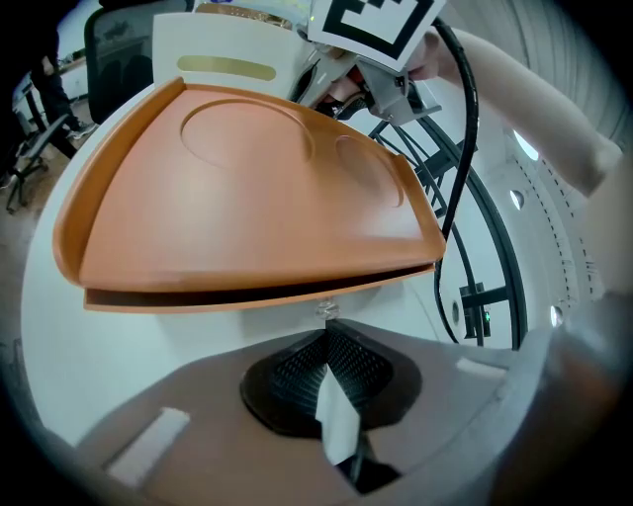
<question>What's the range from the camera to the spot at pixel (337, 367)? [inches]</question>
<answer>It's about 3.4 in away.</answer>
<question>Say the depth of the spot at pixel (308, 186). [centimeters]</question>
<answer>I'd estimate 8.0 cm.</answer>
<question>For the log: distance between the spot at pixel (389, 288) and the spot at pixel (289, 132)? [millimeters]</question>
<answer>Close to 225 mm.</answer>
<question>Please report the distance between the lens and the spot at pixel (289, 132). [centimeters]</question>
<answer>8.2 cm.</answer>
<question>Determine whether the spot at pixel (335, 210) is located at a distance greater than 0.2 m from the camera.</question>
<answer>no</answer>
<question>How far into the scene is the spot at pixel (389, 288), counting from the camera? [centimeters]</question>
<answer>I'd estimate 21.2 cm.</answer>
